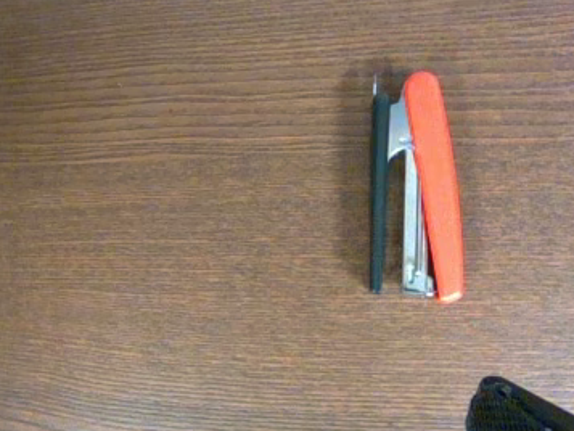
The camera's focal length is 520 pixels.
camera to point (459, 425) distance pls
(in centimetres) 25.1 cm.
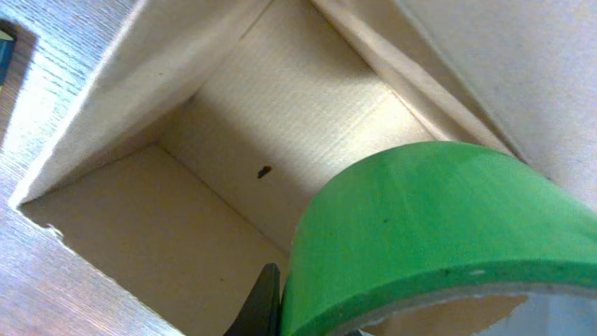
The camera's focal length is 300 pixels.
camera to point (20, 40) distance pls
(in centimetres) 18.8 cm.
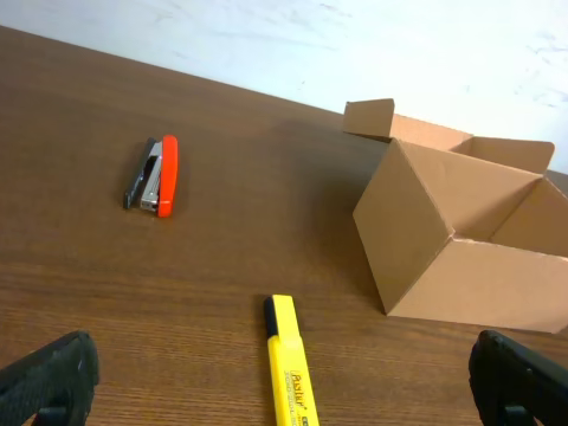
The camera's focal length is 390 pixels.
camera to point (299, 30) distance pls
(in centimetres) 55.1 cm.
